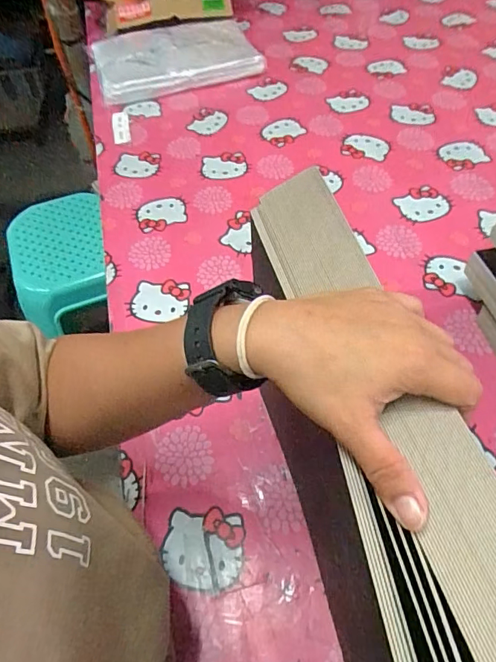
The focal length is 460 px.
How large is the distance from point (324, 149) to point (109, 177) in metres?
0.378

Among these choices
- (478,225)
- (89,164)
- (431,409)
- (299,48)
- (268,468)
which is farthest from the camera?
(89,164)

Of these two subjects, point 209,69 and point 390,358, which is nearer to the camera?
point 390,358

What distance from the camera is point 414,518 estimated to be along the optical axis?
0.676 ft

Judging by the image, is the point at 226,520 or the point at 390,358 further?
the point at 226,520

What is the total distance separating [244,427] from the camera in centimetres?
51.5

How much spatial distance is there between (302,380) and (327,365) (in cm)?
1.4

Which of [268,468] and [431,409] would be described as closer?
[431,409]

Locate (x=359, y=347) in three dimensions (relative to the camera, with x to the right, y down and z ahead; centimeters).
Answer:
(5.5, 0.8, 23.1)

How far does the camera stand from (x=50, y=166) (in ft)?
7.025

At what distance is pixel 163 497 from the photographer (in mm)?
478

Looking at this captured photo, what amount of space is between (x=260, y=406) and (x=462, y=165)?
54.7 cm

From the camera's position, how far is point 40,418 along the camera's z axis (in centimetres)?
31.0

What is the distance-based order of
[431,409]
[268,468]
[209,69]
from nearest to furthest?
[431,409]
[268,468]
[209,69]

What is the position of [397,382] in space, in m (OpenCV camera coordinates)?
(0.073, 0.025, 0.227)

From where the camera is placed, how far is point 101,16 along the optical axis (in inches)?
44.49

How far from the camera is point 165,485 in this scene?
48.6cm

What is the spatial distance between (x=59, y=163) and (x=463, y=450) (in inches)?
88.97

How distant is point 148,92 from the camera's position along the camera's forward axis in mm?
931

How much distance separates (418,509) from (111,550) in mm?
173

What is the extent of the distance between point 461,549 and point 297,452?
31.6cm

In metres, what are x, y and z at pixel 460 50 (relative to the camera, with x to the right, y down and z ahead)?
(0.456, -0.601, 0.995)

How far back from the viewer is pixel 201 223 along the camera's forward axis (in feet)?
2.369
